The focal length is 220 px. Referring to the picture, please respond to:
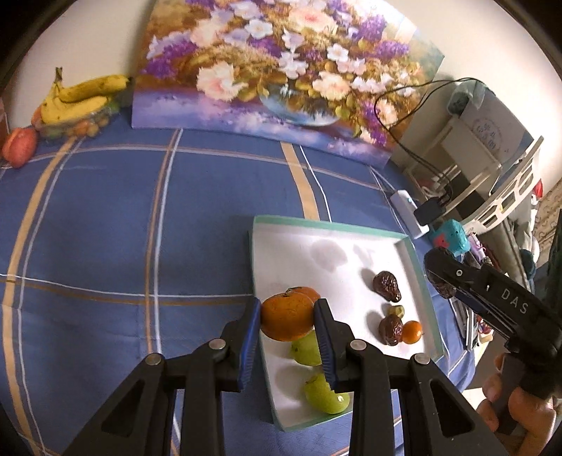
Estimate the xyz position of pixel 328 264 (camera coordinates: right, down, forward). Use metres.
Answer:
(0.059, 0.024, 0.282)

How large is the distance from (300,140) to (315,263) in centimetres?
26.7

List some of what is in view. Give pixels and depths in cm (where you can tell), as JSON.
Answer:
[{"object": "peach", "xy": [19, 146]}, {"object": "green fruit", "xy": [306, 349], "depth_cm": 18.1}, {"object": "white tray", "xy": [326, 224], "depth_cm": 28.1}, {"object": "blue checked cloth", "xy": [105, 218], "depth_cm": 18.9}]

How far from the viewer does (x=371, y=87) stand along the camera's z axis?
0.322m

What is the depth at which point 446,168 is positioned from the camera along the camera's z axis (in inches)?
26.57

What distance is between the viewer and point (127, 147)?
0.806 feet

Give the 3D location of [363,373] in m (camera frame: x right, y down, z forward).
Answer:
(0.026, 0.042, 0.058)

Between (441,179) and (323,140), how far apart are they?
0.700 meters

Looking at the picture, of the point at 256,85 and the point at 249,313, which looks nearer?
the point at 249,313

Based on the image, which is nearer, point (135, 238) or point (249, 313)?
point (249, 313)

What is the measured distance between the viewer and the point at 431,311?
0.952 ft

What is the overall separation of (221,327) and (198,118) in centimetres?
33.4

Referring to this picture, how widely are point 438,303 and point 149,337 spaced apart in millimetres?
479

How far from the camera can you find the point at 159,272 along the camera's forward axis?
195 mm

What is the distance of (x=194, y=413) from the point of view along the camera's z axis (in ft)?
0.137

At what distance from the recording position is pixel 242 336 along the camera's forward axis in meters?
0.080

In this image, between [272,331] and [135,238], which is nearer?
[272,331]

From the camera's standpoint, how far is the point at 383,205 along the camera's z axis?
422 mm
